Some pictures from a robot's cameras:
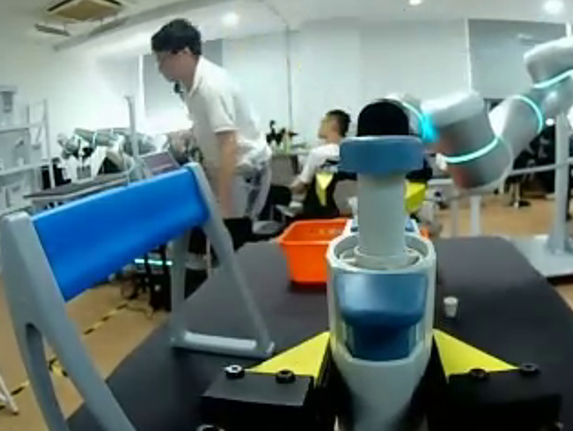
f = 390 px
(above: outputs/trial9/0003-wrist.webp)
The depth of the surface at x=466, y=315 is 0.55 metres.
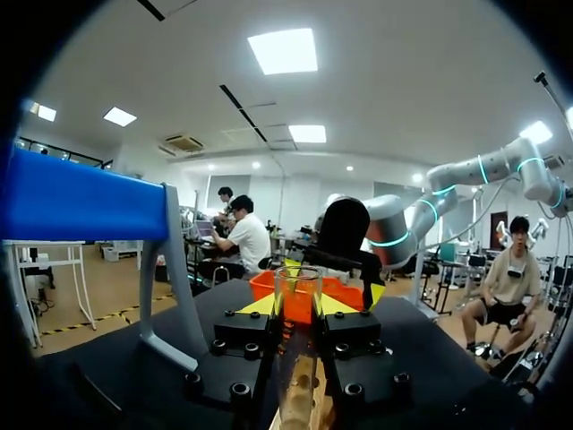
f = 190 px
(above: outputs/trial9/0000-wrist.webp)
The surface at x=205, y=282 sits 1.20 metres from the camera.
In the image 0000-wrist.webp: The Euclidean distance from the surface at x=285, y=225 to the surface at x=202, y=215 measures 2.63 metres.
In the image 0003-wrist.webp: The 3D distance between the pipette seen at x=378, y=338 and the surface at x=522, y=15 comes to 5.82 metres.
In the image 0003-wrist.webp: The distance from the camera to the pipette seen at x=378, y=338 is 0.08 metres.
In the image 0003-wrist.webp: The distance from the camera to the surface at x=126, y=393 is 0.46 metres.
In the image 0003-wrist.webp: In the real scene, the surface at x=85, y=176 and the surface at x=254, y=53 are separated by 3.26 metres, point to point.
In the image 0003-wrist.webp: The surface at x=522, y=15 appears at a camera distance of 4.10 metres.
